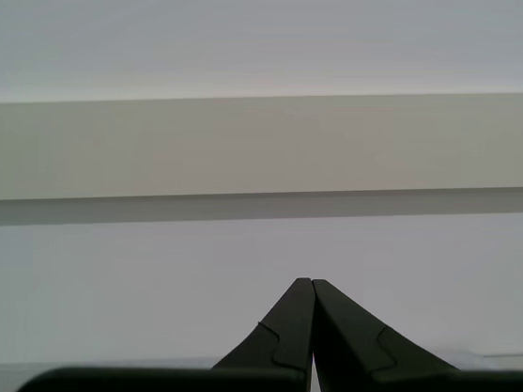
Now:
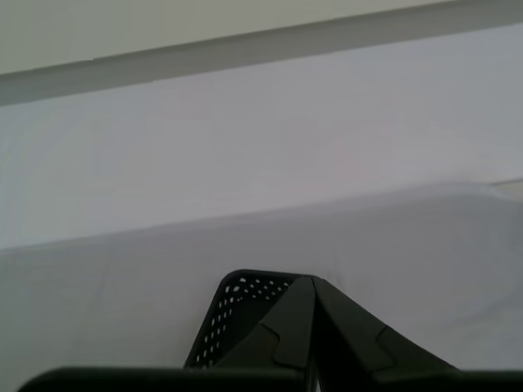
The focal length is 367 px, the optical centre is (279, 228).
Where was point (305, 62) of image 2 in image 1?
[311, 223]
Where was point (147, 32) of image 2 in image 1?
[183, 184]
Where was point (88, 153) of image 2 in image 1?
[100, 277]
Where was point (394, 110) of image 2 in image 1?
[389, 273]
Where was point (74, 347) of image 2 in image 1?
out of view
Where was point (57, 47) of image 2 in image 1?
[106, 186]
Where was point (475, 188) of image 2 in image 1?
[470, 359]
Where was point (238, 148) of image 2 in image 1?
[241, 291]
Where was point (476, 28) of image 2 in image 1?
[457, 214]
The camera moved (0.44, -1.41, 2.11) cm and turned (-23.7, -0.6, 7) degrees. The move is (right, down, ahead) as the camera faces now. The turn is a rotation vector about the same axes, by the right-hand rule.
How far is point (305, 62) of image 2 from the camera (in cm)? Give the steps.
Same point in image 1: (311, 223)
Lens distortion: small
With the camera's turn undone = (311, 223) rotated by (23.7, 0.6, -7) degrees = (307, 56)
Shift in y = 56 - 62 = -6 px, too small to triangulate
Estimated depth ≈ 41.4 cm
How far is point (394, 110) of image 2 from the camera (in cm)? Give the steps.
Same point in image 1: (389, 273)
Lens distortion: small
With the camera's turn undone = (389, 273) rotated by (23.7, 0.6, -7) degrees = (393, 103)
Shift in y = 103 - 110 = -7 px, too small to triangulate
Estimated depth ≈ 46.8 cm
